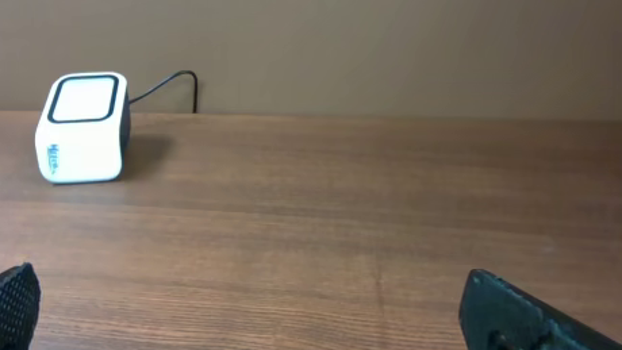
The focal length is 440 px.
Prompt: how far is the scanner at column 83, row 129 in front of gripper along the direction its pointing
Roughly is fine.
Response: Roughly 0.35 m

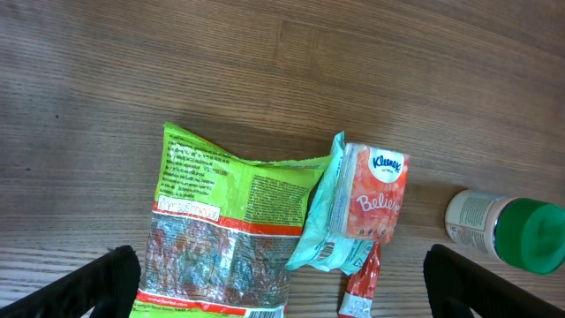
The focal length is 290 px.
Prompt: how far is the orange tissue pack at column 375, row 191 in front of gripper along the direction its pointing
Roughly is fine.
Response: Roughly 0.11 m

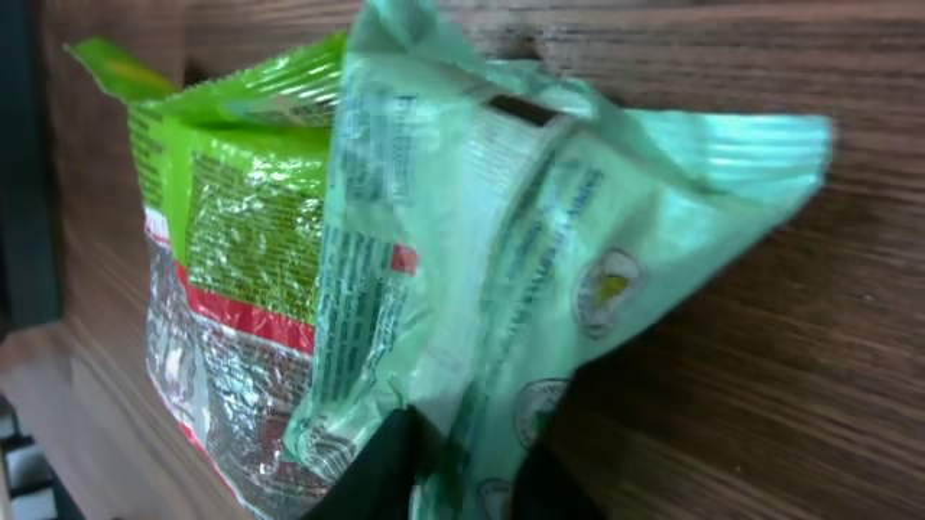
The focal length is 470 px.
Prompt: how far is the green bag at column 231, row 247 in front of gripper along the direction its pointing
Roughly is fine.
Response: Roughly 0.05 m

